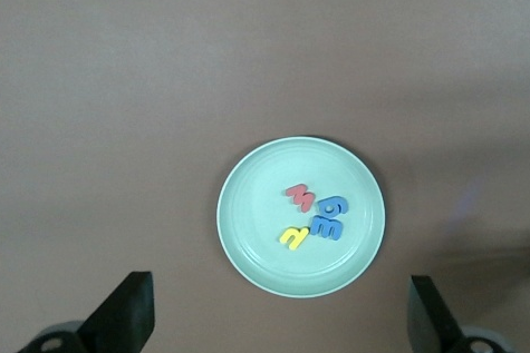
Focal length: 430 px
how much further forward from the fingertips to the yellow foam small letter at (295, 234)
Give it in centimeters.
36.2 centimeters
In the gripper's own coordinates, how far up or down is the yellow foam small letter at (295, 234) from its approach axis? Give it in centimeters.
down: 9.4 centimeters
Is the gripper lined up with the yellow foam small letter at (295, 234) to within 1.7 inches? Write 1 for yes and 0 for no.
0
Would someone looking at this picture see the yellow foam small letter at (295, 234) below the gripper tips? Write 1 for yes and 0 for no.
0
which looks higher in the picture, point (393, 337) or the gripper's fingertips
the gripper's fingertips
